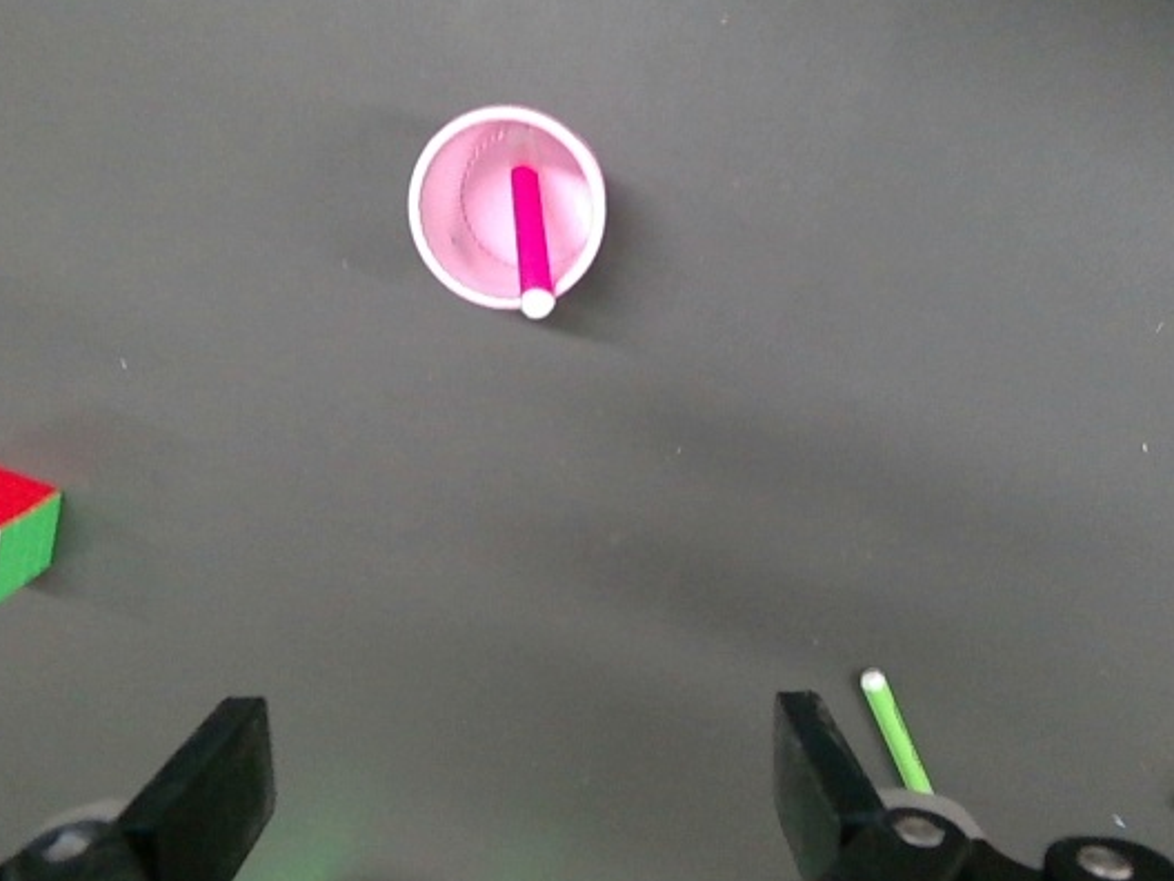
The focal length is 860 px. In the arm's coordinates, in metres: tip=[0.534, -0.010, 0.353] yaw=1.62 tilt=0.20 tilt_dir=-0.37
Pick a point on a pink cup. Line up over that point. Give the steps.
Pink cup: at (463, 203)
Where the gripper would land: (611, 368)
Offset right in the image ~ -0.079 m
Offset up in the image ~ 0.097 m
Image right, in the arm's axes = (cos(yaw), sin(yaw)) = (cos(1.62), sin(1.62)) = (-0.049, 0.999)
Image up, in the arm's axes = (-sin(yaw), cos(yaw)) = (-0.999, -0.049)
Move = offset right * image right + offset up * image up = -0.079 * (-0.049, 0.999) + 0.097 * (-0.999, -0.049) = (-0.093, -0.084) m
New position = tip + move = (0.534, -0.010) + (-0.093, -0.084) = (0.441, -0.094) m
Length of the move = sqrt((-0.093)**2 + (-0.084)**2) = 0.125 m
Lined up before the move (within 0.02 m)? 0.125 >= 0.02, so no
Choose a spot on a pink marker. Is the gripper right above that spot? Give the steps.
Pink marker: at (536, 283)
Where the gripper would land: (611, 368)
Offset right in the image ~ -0.028 m
Offset up in the image ~ 0.062 m
Image right, in the arm's axes = (cos(yaw), sin(yaw)) = (cos(1.62), sin(1.62)) = (-0.049, 0.999)
Image up, in the arm's axes = (-sin(yaw), cos(yaw)) = (-0.999, -0.049)
Move = offset right * image right + offset up * image up = -0.028 * (-0.049, 0.999) + 0.062 * (-0.999, -0.049) = (-0.061, -0.031) m
New position = tip + move = (0.534, -0.010) + (-0.061, -0.031) = (0.473, -0.041) m
Length of the move = sqrt((-0.061)**2 + (-0.031)**2) = 0.068 m
Lined up (within 0.02 m)? 0.068 >= 0.02, so no
